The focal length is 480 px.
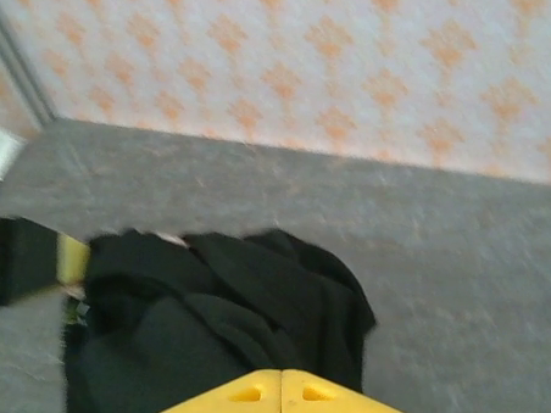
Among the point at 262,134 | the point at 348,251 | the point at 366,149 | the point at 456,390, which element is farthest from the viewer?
the point at 262,134

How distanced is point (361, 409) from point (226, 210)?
0.561 meters

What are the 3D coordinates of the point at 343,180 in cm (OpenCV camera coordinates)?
(9.0, -3.4, 63.3)

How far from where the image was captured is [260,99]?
68.9cm

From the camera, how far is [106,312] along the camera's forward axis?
0.318 m

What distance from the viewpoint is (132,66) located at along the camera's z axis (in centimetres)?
75.0

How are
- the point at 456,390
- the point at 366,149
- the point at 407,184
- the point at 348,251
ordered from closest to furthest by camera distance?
the point at 456,390 < the point at 348,251 < the point at 407,184 < the point at 366,149

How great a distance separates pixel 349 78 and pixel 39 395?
50.1cm

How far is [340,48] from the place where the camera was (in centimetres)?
58.5

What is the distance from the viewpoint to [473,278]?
0.490 m

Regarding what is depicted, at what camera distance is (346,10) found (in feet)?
1.801

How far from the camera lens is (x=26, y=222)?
341 millimetres

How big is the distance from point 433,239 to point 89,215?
45.8cm

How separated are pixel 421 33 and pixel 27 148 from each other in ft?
2.181

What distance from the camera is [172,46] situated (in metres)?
0.691

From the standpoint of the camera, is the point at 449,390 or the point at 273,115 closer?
the point at 449,390

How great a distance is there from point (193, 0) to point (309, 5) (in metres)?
0.163

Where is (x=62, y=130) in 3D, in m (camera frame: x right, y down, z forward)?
(-0.376, -0.134, 0.846)

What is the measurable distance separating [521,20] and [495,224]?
0.218 m

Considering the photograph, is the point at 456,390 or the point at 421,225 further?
the point at 421,225

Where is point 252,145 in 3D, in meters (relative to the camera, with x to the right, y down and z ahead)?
(-0.034, -0.092, 0.724)

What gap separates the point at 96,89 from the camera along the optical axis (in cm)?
82.0
